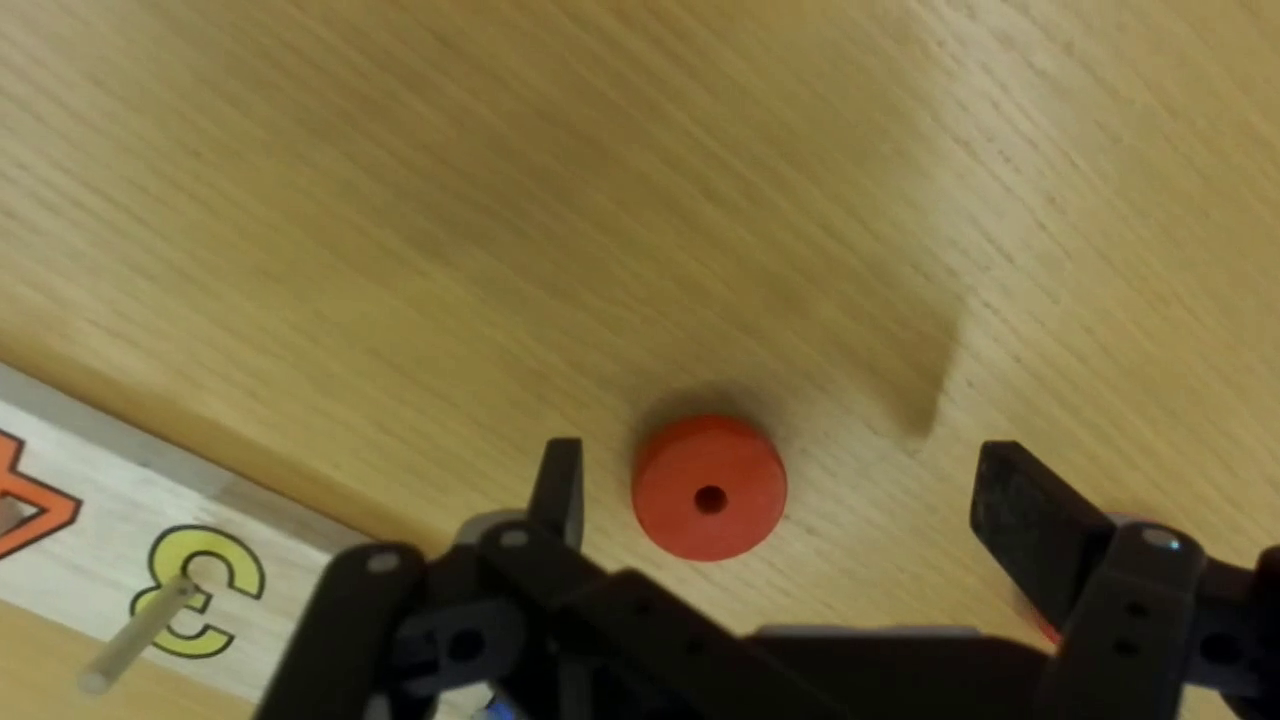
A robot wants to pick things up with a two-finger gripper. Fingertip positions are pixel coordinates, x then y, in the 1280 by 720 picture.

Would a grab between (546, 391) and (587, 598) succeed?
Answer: No

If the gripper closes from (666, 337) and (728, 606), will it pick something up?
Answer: Yes

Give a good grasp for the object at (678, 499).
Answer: [[588, 500], [826, 460]]

